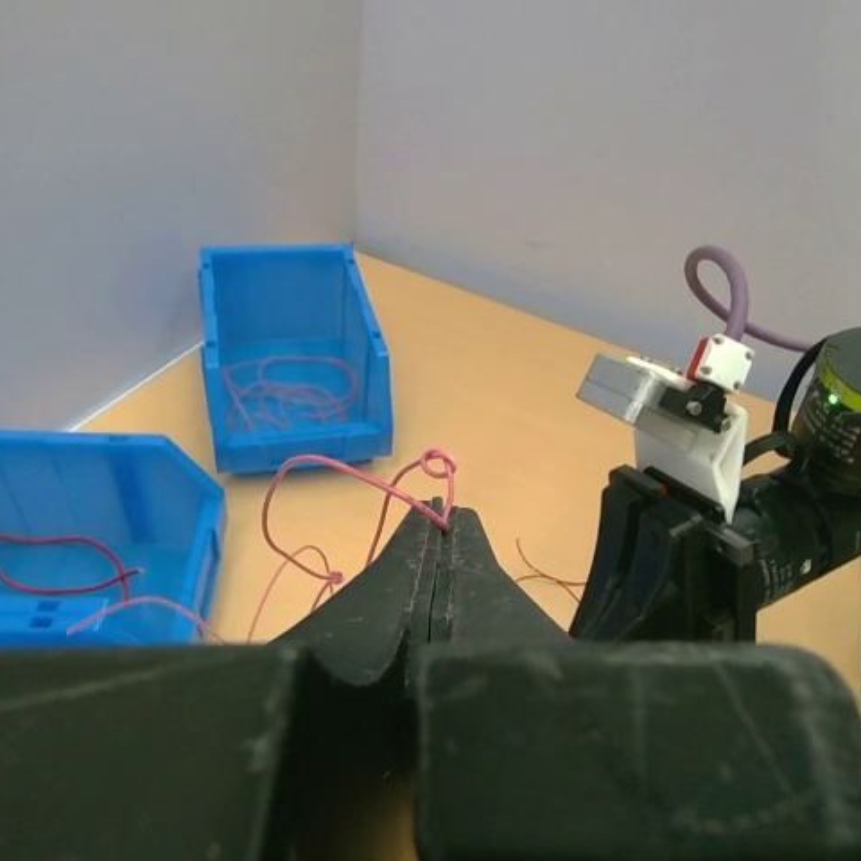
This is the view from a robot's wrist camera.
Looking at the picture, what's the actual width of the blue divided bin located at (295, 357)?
Best guess: 15.2cm.
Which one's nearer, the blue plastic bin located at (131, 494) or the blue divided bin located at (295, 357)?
Closer: the blue plastic bin
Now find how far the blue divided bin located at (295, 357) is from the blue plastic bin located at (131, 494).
Roughly 27.9cm in a straight line.
